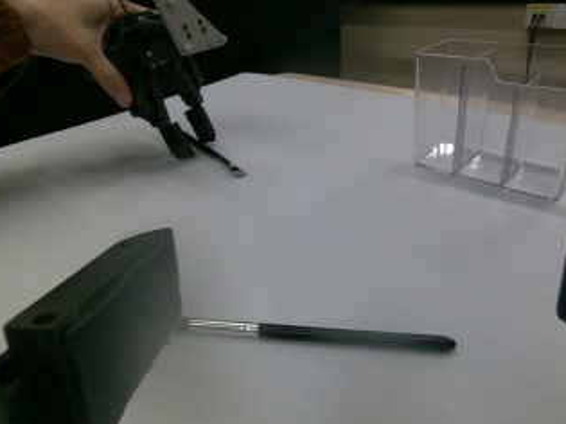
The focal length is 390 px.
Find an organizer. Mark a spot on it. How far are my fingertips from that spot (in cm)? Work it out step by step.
Where the fingertips would meet: at (362, 237), depth ~ 11.2 cm
Organizer: at (505, 94), depth ~ 28.2 cm
Forward = object depth - fingertip depth = 28.2 - 11.2 = 17.0 cm
Right of the fingertips ~ 11.7 cm
Down from the fingertips ~ -9.4 cm
Straight-line distance = sqrt(forward**2 + right**2 + down**2) = sqrt(17.0**2 + 11.7**2 + (-9.4)**2) = 22.7 cm
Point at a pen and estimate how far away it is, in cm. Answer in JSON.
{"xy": [394, 340], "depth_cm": 20.1}
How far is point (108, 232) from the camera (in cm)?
31.1
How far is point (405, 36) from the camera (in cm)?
164.2
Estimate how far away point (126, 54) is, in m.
0.354
